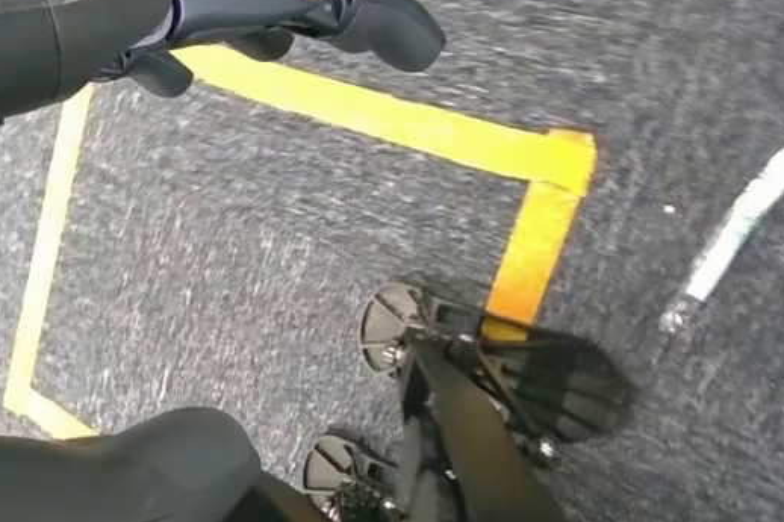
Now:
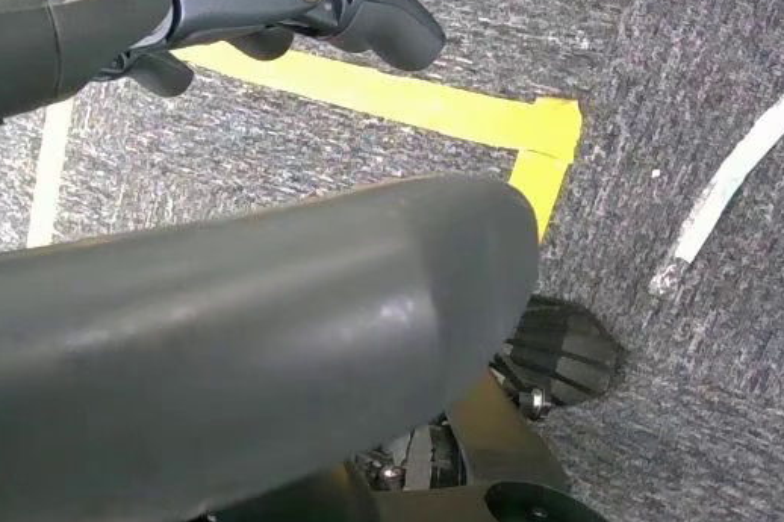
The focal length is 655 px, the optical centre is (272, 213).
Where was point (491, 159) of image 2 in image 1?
[502, 189]
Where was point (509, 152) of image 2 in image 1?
[521, 182]
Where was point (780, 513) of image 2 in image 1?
out of view
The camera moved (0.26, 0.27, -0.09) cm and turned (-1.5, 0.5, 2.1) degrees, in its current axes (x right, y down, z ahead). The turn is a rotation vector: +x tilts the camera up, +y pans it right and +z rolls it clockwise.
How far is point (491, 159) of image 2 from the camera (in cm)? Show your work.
Same point in image 1: (502, 189)
Lens distortion: small
Corrected for the turn = (502, 189) rotated by (1.5, -0.5, -2.1) degrees = (495, 164)
Parallax in y = 164 - 159 = 5 px, too small to triangulate
Depth by eye: about 44.6 cm
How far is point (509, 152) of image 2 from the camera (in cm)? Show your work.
Same point in image 1: (521, 182)
Lens distortion: small
Corrected for the turn = (521, 182) rotated by (1.5, -0.5, -2.1) degrees = (513, 156)
Parallax in x = 513 - 509 = 4 px, too small to triangulate
Depth by eye: about 44.1 cm
